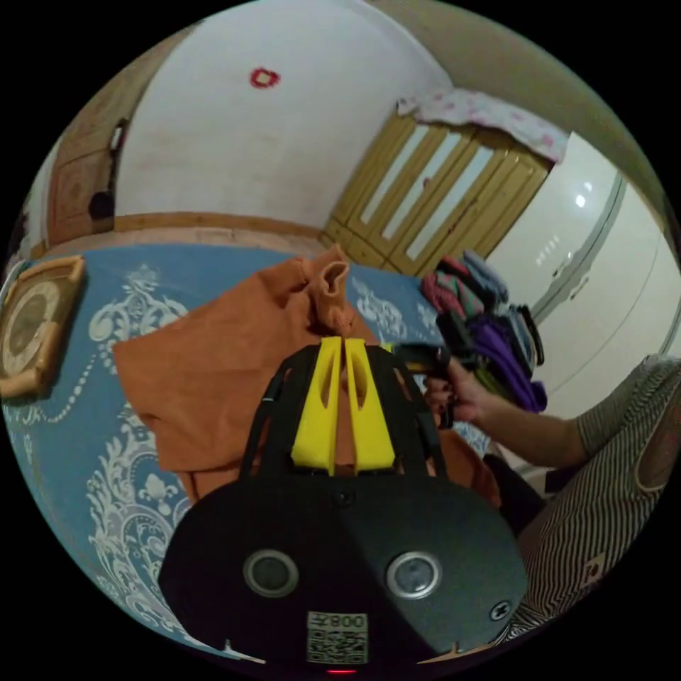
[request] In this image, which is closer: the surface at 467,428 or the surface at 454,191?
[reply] the surface at 467,428
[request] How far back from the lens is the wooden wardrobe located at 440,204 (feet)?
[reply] 6.4 feet
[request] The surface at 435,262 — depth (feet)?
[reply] 7.0 feet
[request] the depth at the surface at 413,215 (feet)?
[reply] 7.4 feet
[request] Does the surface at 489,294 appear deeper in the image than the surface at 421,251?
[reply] no
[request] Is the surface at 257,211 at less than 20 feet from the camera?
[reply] yes
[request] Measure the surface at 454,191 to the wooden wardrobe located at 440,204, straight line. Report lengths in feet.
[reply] 0.8 feet
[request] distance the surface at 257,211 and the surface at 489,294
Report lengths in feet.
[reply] 10.0 feet
